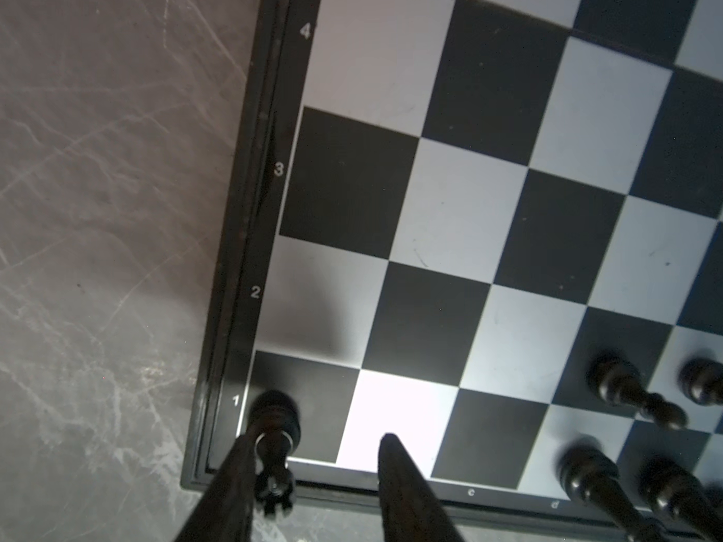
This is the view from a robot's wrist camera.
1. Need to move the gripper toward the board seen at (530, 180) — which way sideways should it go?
right
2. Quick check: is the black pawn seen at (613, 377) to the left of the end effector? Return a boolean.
false
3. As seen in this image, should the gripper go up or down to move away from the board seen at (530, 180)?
down
